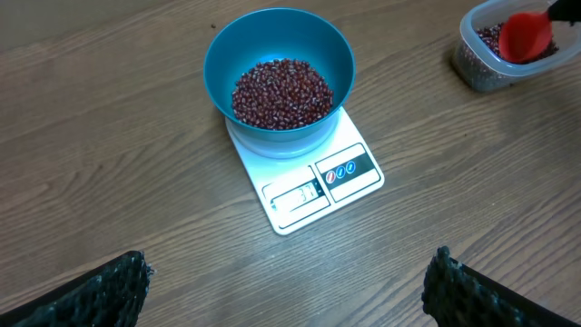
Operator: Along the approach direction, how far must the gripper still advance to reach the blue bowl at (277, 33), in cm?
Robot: 34.2 centimetres
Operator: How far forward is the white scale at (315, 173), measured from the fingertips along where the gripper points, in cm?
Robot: 25.4 centimetres
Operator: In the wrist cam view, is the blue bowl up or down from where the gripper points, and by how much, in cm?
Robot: up: 5.7 centimetres
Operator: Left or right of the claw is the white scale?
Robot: right
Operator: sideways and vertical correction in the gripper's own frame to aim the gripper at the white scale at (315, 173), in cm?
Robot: right: 3.0 centimetres / down: 9.9 centimetres
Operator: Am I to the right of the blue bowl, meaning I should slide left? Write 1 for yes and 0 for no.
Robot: 1
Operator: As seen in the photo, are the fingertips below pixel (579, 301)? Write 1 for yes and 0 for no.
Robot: 0
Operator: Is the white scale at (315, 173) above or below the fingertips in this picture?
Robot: above
